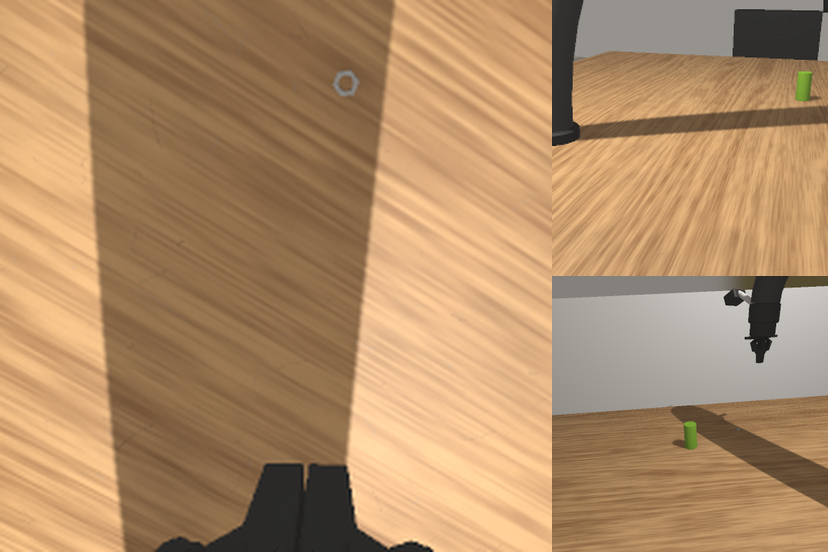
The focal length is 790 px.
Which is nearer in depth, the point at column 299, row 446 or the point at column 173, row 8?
the point at column 173, row 8
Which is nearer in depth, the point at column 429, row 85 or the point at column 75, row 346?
the point at column 429, row 85
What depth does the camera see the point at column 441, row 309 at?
Around 37.1cm.
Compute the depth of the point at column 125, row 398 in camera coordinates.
40.4cm, roughly.
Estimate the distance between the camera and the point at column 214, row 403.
Around 39.9cm.
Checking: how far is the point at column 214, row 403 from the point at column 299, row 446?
It's about 4.9cm.
